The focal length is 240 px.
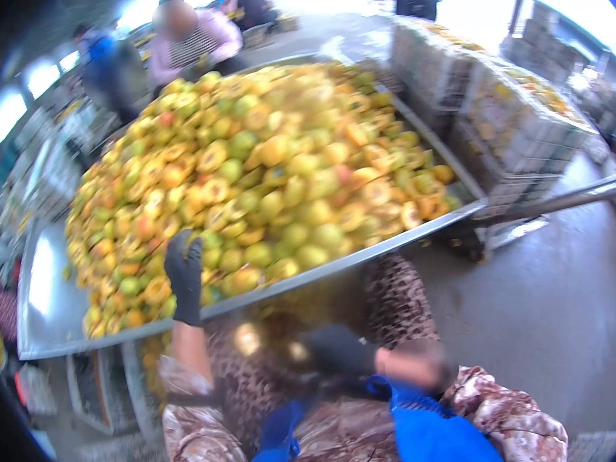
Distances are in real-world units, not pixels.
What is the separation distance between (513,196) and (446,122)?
16.31 inches

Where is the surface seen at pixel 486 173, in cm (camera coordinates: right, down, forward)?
(64.2, -21.5, 66.0)

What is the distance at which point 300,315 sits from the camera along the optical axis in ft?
2.245

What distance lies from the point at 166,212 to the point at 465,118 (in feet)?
3.320

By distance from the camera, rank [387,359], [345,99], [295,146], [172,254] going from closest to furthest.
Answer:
[387,359] → [172,254] → [295,146] → [345,99]

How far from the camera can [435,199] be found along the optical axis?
0.514 metres

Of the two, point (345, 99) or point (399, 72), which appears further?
point (399, 72)

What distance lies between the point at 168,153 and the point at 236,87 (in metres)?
0.260

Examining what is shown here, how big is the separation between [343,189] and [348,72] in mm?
600

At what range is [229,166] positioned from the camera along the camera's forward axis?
21.15 inches

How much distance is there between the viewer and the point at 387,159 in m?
0.514

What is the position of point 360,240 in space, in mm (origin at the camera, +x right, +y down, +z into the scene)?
(107, 19, 478)

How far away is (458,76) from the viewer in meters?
0.583

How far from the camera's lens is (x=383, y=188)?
0.510 meters

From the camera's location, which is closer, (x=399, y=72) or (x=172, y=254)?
(x=172, y=254)

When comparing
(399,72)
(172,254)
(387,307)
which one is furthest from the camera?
(399,72)

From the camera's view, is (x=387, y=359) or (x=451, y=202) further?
(x=451, y=202)

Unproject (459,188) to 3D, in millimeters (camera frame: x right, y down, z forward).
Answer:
(529, -152, 698)

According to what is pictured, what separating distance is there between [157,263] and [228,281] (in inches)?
7.79

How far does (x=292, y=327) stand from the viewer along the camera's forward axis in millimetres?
676

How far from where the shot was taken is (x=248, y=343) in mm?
281

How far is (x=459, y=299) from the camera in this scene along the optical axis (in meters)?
0.805

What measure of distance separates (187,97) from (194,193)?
33.3 cm
